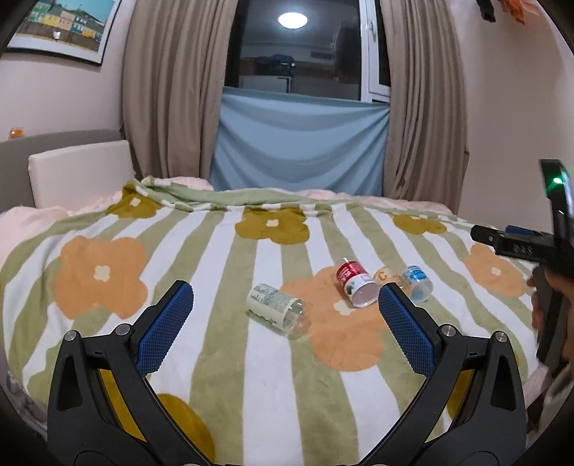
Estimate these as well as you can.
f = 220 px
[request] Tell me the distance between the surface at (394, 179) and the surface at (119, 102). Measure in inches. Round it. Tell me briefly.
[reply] Between the surface at (394, 179) and the surface at (119, 102), the distance is 69 inches.
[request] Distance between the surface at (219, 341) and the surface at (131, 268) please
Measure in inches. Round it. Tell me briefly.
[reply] Taking depth into account, the surface at (219, 341) and the surface at (131, 268) are 11 inches apart.
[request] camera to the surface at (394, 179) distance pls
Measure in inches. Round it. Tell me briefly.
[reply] The surface at (394, 179) appears at a camera distance of 49 inches.
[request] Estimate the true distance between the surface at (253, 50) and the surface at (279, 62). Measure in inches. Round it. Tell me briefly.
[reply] The straight-line distance between the surface at (253, 50) and the surface at (279, 62) is 8 inches.
